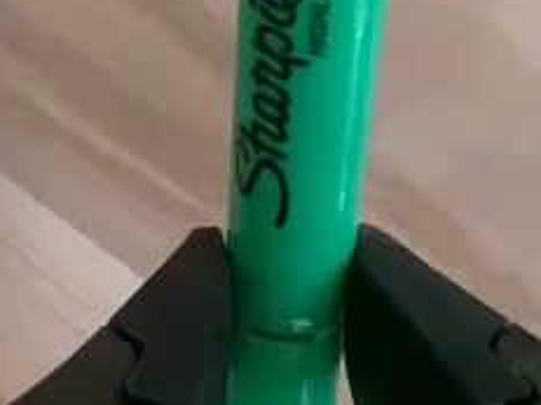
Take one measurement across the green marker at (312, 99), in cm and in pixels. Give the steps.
Actual size ≈ 1.6 cm
Edge pixels: (238, 95), (371, 103)
Size in pixels = √((371 − 238)² + (103 − 95)²) = 133 px
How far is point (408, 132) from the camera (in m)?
0.16
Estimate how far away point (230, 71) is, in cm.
15.4
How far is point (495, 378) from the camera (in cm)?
6.4
